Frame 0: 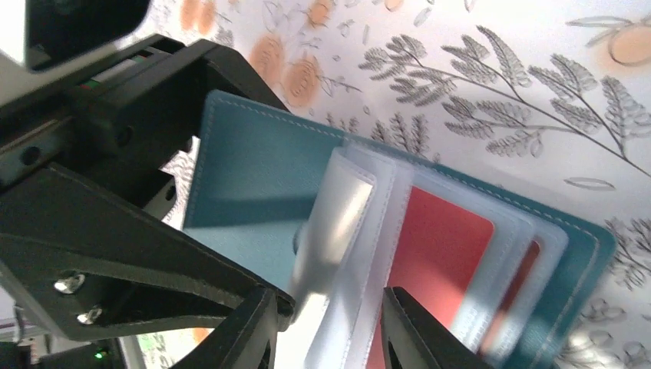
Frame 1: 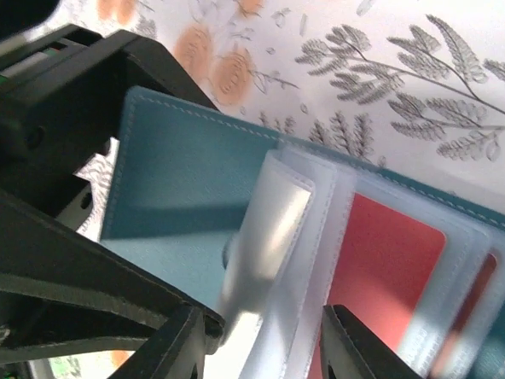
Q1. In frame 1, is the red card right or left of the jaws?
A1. Right

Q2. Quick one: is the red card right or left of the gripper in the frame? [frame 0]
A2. Right

